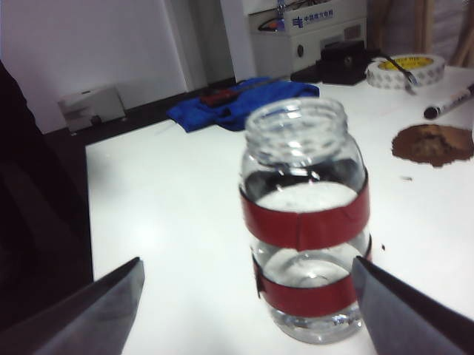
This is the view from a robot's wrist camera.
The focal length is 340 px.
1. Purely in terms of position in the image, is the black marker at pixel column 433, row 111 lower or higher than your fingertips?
In the image, the black marker at pixel column 433, row 111 appears higher than the fingertips.
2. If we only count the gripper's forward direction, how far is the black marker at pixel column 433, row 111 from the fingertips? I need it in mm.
336 millimetres or so.
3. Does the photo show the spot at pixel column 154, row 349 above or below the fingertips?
In the photo, the spot at pixel column 154, row 349 is below the fingertips.
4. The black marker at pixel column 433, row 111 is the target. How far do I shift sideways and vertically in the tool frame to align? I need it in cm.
Go 23.6 centimetres right and 6.5 centimetres down.
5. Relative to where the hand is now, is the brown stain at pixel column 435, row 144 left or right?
Right, as far as I can tell.
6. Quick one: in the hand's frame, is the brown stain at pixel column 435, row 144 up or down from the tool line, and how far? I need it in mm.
You'd move 78 millimetres down.
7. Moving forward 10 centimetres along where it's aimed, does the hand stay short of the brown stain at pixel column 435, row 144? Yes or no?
Yes.
